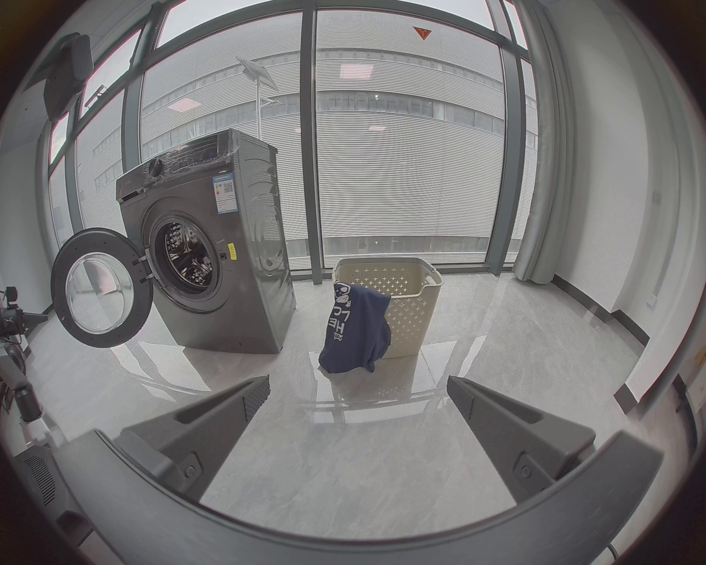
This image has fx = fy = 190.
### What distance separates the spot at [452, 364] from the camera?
Approximately 711 mm

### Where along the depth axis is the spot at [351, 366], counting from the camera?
Approximately 694 mm

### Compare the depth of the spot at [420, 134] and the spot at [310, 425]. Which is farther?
The spot at [420, 134]

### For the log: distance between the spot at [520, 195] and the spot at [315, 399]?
Approximately 1897 mm

